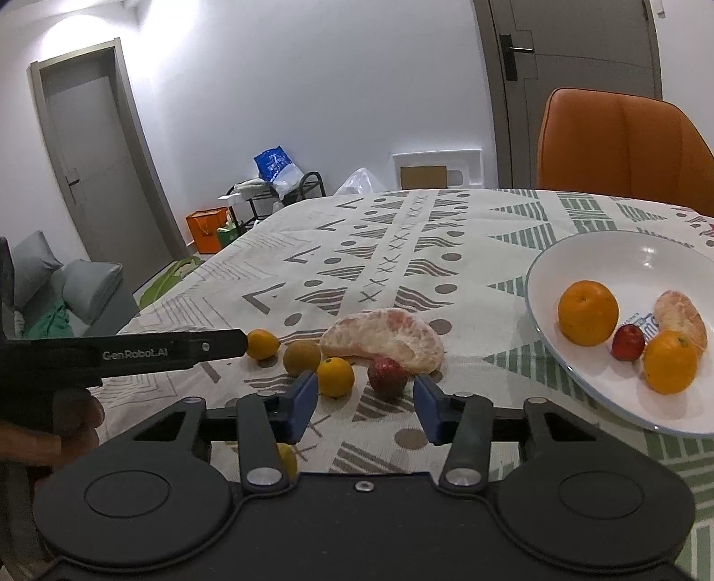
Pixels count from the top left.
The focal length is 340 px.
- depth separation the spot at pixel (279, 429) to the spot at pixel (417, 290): 19 cm
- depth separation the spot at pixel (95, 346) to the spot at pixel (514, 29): 94 cm
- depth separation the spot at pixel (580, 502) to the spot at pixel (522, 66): 111 cm
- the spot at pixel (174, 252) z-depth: 257 cm
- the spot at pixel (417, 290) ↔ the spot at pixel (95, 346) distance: 23 cm
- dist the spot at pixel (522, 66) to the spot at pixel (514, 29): 19 cm
